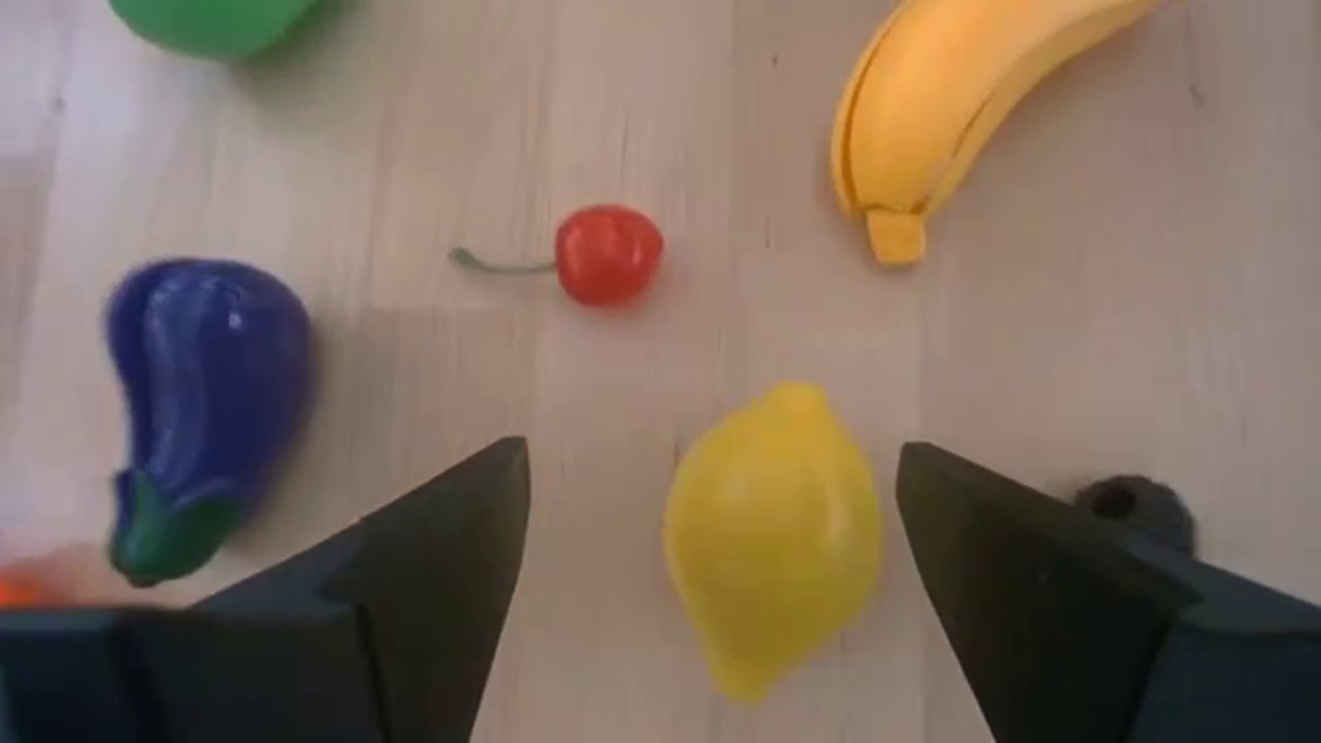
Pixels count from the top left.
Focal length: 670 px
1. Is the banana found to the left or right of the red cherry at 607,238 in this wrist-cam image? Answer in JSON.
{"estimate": "right"}
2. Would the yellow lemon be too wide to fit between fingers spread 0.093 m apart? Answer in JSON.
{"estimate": false}
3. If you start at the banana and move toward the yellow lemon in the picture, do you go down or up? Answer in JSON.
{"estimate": "down"}
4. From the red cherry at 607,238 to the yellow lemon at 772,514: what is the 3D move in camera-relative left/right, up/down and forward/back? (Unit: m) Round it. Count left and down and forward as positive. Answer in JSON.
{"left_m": -0.03, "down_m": 0.06, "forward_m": -0.03}
